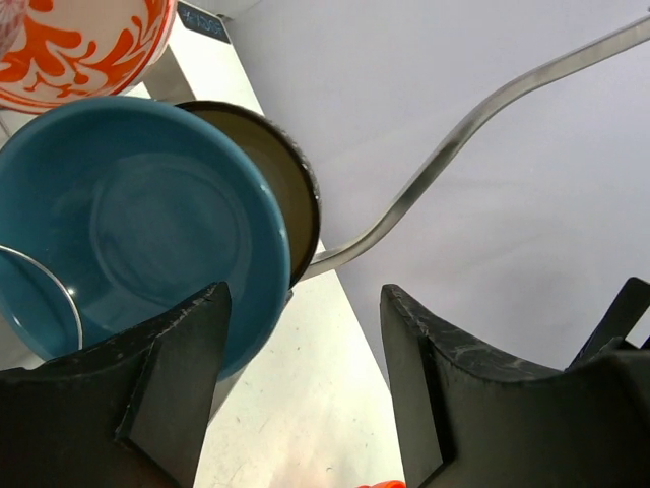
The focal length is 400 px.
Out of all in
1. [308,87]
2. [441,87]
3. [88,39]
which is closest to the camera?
[88,39]

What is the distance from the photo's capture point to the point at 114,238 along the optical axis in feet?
0.572

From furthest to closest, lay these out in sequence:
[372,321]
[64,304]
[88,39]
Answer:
[372,321]
[88,39]
[64,304]

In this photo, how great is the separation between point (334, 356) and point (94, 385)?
45.1 centimetres

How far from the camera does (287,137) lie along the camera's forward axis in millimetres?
193

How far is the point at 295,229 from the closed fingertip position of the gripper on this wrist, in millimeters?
58

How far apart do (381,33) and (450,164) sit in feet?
0.656

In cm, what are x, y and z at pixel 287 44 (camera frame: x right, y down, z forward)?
(-4.2, -28.9, 56.3)

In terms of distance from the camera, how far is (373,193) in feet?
1.952

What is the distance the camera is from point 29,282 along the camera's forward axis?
0.514 ft

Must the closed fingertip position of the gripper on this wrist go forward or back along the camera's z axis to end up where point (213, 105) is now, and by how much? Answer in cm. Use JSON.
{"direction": "forward", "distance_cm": 3.9}

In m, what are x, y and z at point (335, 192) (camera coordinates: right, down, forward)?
(0.028, -0.084, 0.608)

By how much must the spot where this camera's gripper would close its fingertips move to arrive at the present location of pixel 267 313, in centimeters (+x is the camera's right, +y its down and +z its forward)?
(-1.4, 0.9, 0.4)

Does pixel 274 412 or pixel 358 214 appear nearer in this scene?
pixel 274 412

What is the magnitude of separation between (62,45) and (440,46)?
461mm

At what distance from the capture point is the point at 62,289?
163 mm

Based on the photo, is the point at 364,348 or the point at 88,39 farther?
the point at 364,348

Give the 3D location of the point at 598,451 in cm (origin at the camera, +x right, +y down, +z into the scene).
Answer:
(2.7, 2.0, 3.8)

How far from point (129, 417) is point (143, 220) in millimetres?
114

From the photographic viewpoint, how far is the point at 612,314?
1.052 feet

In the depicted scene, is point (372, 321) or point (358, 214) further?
point (372, 321)

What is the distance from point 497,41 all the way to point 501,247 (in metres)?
0.276

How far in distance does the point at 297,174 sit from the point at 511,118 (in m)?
0.447

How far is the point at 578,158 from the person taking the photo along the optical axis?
1.702 ft

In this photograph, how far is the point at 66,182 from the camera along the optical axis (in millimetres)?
159

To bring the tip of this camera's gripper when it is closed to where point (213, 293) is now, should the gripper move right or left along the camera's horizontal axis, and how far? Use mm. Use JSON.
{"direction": "left", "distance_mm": 29}

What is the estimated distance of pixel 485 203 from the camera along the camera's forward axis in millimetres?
565
